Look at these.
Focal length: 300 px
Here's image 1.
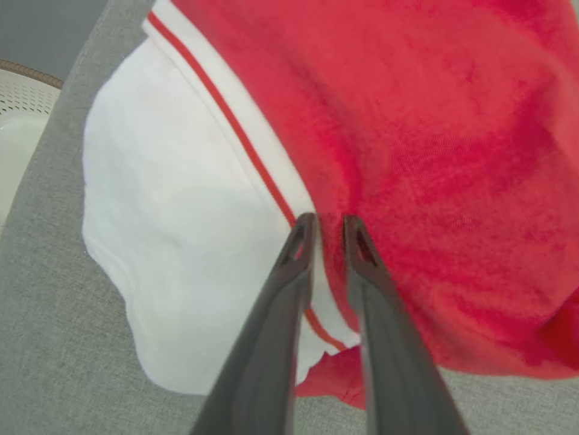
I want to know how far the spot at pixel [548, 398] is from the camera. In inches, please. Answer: About 5.7 inches.
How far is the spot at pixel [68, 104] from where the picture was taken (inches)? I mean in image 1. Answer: About 6.3 inches.
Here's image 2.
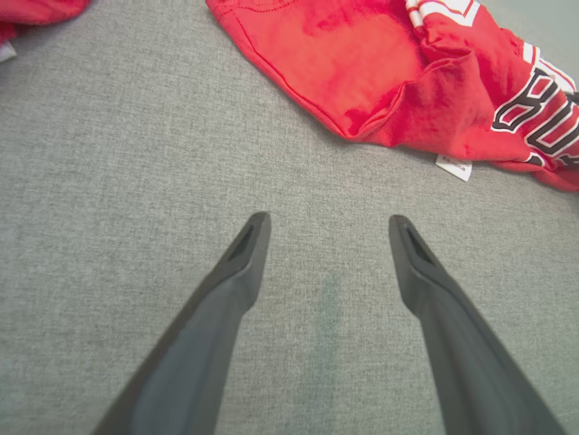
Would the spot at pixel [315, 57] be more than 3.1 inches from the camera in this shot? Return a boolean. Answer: True
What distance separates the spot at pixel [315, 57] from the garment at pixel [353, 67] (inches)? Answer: About 0.9 inches.
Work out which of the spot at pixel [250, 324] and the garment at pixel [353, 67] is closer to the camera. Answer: The spot at pixel [250, 324].
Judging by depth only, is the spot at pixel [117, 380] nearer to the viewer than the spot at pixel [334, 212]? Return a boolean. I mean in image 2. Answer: True
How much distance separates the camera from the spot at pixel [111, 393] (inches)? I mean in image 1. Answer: About 5.9 inches.
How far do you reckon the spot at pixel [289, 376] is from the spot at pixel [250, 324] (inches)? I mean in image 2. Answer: About 1.1 inches.
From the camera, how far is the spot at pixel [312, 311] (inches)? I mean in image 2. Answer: About 5.4 inches.
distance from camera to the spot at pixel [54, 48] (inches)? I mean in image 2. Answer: About 5.5 inches.
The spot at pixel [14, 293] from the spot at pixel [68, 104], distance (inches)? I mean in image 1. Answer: About 4.0 inches.
